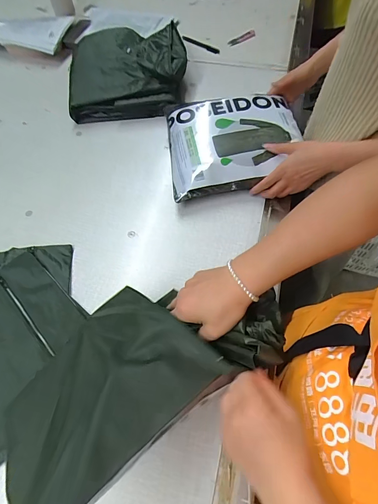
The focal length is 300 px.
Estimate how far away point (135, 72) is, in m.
0.737
